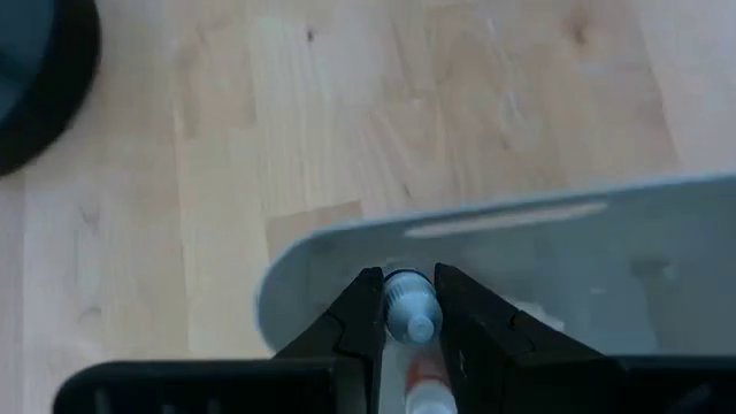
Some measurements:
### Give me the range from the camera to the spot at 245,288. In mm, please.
About 175 mm

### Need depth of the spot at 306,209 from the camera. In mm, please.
About 176 mm

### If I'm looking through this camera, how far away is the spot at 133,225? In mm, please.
About 189 mm

